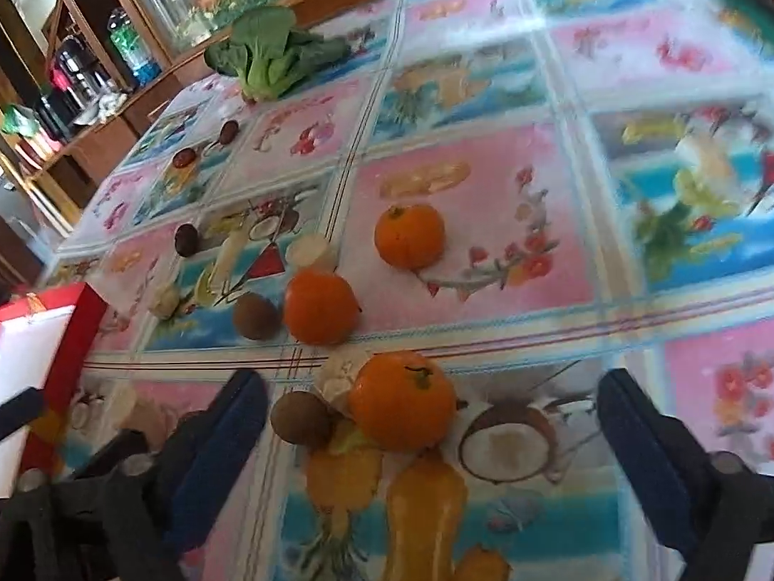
What's the z-distance of the orange at (403, 402) from the camera (cm)? Use a full sentence.
The camera sees the orange at (403, 402) at a depth of 13.2 cm.
How wide is the orange at (403, 402), so I know how far to open the claw (cm)? Use a full sentence.
A grasp on the orange at (403, 402) requires a jaw opening of about 3.4 cm.
